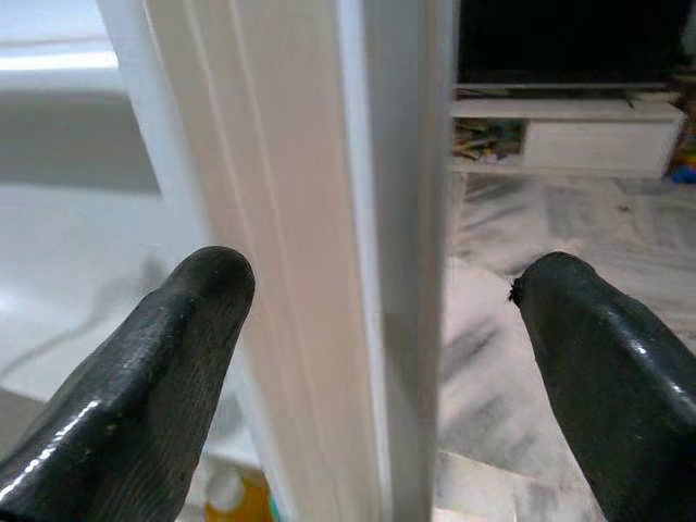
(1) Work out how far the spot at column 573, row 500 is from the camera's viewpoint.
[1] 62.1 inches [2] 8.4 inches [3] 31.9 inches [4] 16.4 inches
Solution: 3
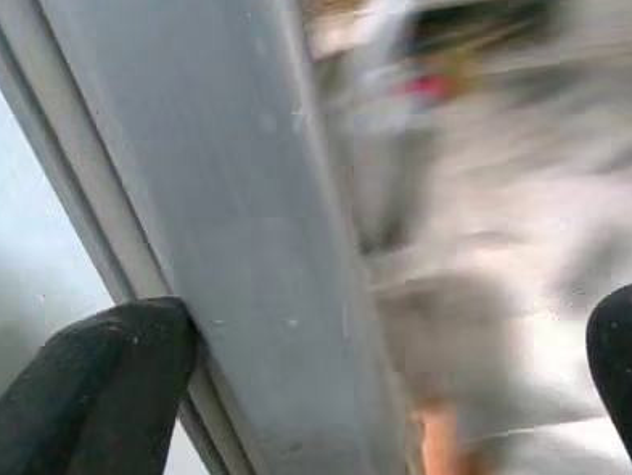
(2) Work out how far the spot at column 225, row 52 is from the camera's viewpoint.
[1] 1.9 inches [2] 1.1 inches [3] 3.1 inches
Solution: 3
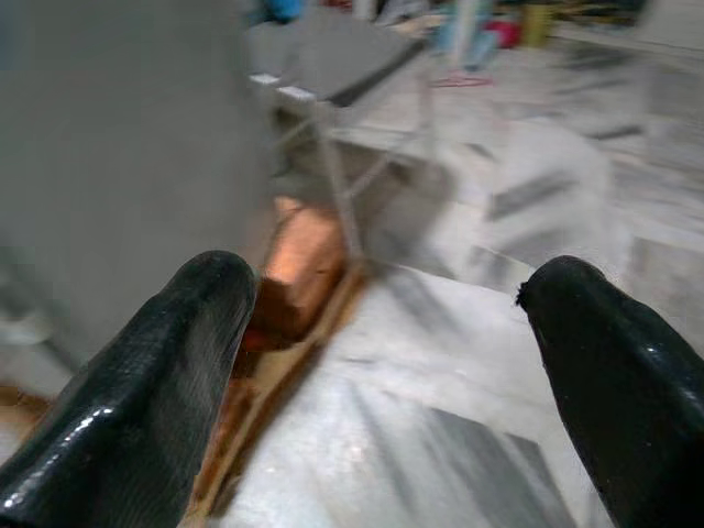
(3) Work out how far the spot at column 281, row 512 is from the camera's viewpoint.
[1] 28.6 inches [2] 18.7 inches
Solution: 1
